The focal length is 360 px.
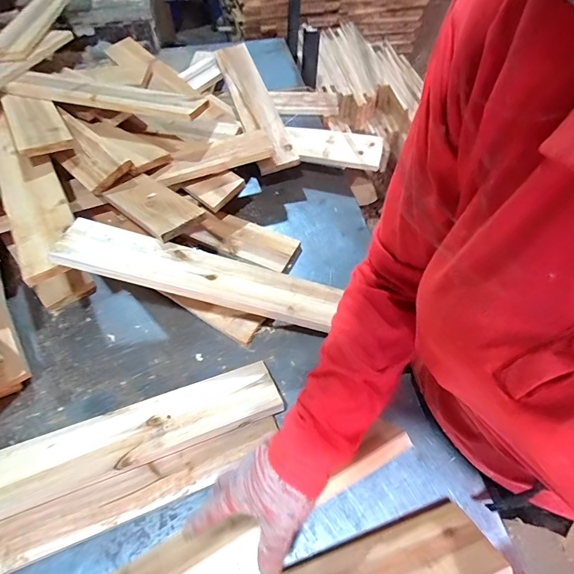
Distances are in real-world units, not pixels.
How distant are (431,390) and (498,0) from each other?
374 mm

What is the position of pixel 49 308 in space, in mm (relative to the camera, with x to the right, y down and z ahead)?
(-373, 34, 570)

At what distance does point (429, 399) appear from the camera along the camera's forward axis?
458 millimetres

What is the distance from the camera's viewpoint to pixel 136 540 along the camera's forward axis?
40.7 cm

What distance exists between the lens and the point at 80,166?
585mm

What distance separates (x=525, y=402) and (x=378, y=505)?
0.313 metres

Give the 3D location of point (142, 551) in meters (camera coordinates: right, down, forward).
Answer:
(-0.160, 0.291, 0.400)

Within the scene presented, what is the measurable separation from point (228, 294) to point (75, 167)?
348 millimetres

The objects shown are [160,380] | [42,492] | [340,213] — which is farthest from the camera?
[340,213]

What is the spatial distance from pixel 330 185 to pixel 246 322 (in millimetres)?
368

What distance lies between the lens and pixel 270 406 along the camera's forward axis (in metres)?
0.460

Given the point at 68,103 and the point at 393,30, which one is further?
the point at 393,30

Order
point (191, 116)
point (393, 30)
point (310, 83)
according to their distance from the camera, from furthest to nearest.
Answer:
1. point (393, 30)
2. point (310, 83)
3. point (191, 116)

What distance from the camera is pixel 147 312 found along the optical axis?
22.61 inches

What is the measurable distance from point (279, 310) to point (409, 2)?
2.216m

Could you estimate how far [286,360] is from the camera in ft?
1.750

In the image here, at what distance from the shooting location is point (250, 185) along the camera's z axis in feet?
2.436

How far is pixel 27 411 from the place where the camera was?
0.484 meters

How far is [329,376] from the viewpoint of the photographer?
0.345 metres

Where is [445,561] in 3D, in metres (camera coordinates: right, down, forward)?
(0.144, 0.249, 0.330)

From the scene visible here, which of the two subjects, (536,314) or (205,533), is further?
(205,533)

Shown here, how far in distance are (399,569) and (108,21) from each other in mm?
1410

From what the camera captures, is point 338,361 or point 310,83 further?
point 310,83
